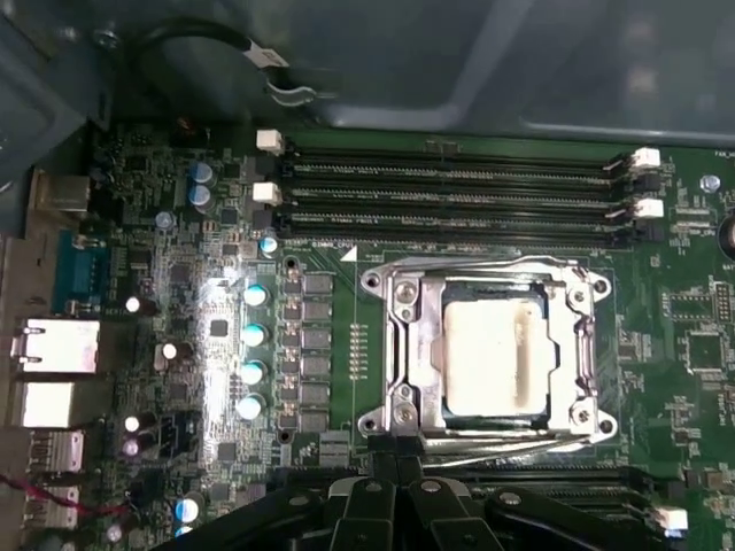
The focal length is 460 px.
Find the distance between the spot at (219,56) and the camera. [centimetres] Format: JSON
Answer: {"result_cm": 14.5}
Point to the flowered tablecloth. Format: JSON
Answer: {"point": null}
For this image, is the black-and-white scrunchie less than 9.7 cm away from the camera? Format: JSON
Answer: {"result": null}
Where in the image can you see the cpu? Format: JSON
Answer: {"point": [494, 356]}
